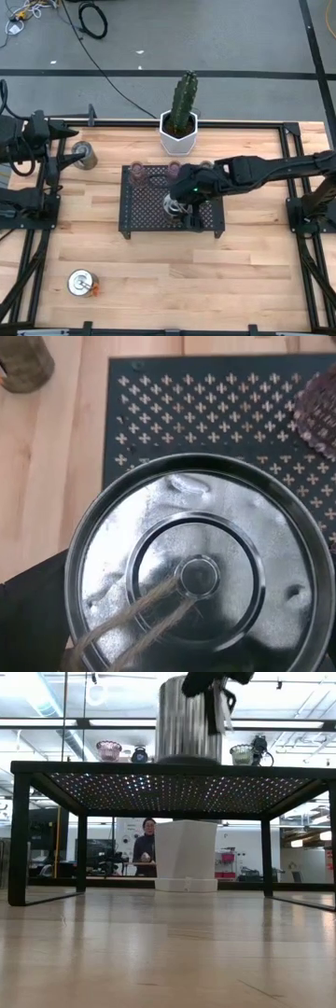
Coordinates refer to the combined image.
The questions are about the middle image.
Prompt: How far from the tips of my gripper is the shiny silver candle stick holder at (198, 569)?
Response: 1.8 cm.

